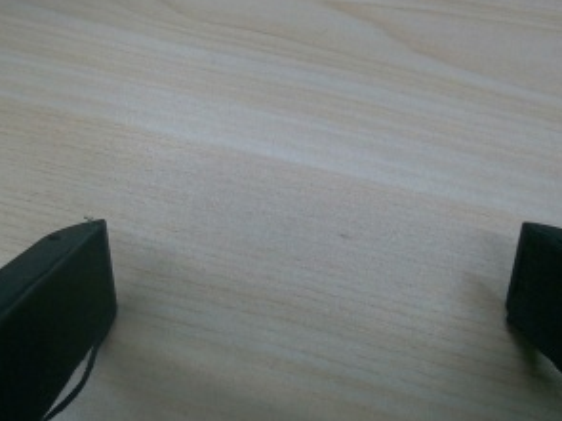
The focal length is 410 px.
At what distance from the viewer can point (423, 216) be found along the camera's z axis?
11.2 centimetres

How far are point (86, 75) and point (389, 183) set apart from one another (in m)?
0.102

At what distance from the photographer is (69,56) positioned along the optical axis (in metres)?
0.137

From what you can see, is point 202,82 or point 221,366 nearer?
point 221,366

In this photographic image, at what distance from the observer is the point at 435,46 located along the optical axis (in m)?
0.142

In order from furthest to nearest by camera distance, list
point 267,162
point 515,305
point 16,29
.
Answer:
point 16,29 > point 267,162 > point 515,305

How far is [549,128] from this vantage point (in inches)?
4.98

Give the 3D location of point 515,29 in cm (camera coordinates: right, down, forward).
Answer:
(8.3, -6.4, 14.6)

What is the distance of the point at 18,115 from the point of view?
125mm

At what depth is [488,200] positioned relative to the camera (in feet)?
0.377

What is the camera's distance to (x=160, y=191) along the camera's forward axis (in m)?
0.114

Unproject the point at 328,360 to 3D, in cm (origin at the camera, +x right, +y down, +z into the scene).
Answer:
(1.1, 3.4, 9.5)

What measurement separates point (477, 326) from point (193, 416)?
0.225ft

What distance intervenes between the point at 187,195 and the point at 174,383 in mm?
48

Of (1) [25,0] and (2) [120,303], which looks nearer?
(2) [120,303]

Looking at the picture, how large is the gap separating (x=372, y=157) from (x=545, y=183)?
0.161ft

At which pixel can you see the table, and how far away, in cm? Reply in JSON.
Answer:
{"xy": [298, 122], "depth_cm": 12.6}

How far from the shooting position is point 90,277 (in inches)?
2.88
